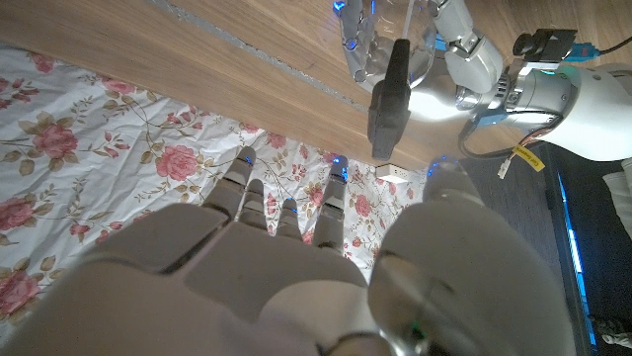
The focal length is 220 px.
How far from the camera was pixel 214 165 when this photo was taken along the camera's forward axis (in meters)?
0.568

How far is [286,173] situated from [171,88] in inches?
13.16

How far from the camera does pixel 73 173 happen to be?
0.416m

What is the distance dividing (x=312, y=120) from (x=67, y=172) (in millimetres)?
506

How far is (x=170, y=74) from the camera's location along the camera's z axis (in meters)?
0.443

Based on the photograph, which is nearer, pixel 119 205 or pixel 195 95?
pixel 119 205

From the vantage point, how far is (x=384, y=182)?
3.206 ft

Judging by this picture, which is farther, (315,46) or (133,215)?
(133,215)

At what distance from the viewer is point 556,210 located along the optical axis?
1.460m

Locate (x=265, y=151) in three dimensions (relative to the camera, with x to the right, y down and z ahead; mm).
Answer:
(-161, -92, 648)

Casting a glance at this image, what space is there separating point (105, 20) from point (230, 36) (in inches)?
7.22

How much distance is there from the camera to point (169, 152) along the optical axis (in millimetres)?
509

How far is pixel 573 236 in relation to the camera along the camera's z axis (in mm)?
1393

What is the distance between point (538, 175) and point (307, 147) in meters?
1.779

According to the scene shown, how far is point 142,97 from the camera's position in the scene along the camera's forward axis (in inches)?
19.50

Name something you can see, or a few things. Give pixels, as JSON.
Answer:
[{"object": "sprayer", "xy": [387, 99]}]

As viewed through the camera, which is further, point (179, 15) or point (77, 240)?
point (77, 240)

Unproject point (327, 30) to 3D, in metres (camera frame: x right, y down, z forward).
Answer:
(0.011, -0.220, 0.338)
